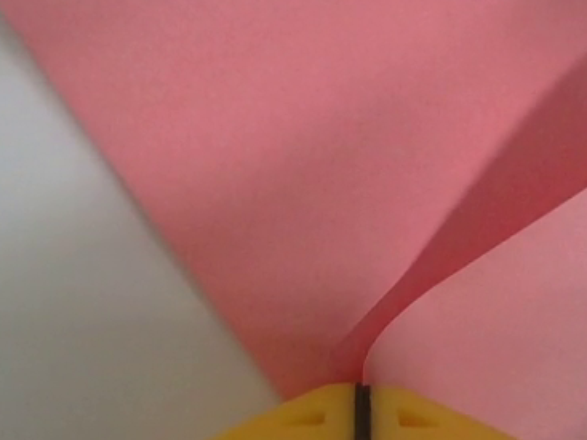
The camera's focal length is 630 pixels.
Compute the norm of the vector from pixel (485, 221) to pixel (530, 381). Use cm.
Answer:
2.6 centimeters
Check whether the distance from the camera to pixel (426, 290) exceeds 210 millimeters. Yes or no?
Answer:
no
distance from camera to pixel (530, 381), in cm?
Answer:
9.8 centimeters
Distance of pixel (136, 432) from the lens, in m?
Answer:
0.092 meters
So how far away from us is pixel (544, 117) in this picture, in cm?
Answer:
10.0 centimeters
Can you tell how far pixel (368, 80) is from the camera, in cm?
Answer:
9.5 centimeters
